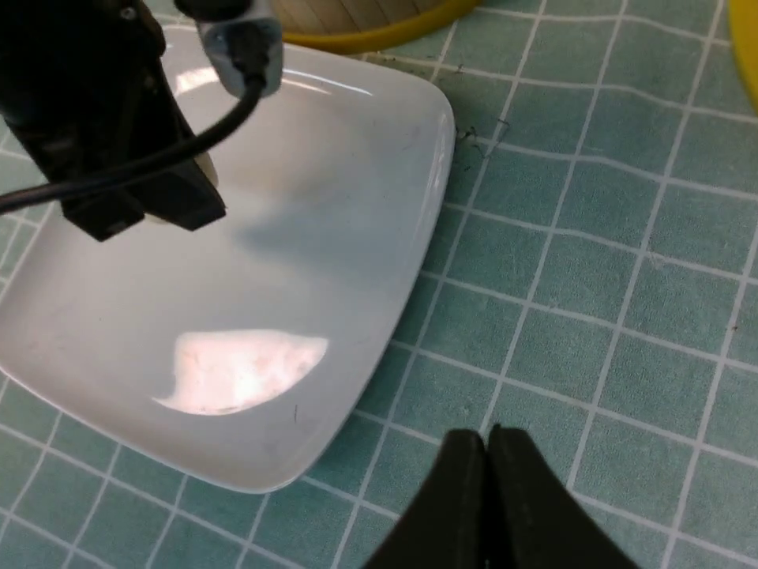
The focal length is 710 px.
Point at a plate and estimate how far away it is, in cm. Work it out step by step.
Pixel: (295, 237)
Edge pixels: (126, 445), (338, 56)
Size in pixels = sqrt((338 - 126)^2 + (445 - 56)^2) = 443 px
Physical size: about 23.9 cm
Depth = focal length * physical size / size in pixels = 710 * 23.9 / 443 = 38.3 cm
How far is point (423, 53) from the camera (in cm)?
41.3
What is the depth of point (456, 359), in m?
0.357
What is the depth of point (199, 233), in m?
0.414
